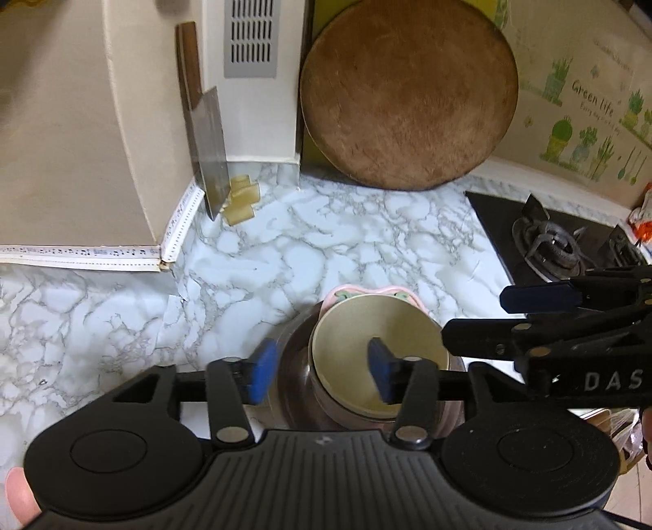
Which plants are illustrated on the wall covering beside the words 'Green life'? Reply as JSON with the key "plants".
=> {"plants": "cacti and succulents"}
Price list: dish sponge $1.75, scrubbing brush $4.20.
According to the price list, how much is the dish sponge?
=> The dish sponge costs $1.75.
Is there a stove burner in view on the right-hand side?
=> Yes, there is one.
Estimate depth: the gas stove located at [554, 244].
=> Approximately 17.5in.
I'm checking: the cream bowl located at [346, 346] further than 6in from the camera? Write 1 for yes and 0 for no.
=> 1
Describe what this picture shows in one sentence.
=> A black two-fingered gripper reaches over stacked bowls on a kitchen counter, with a cleaver, a large round brown board and a gas stove nearby.
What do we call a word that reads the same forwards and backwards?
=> A palindrome
Estimate depth: the point located at [294, 367].
=> It's roughly 11.1in from the lens.
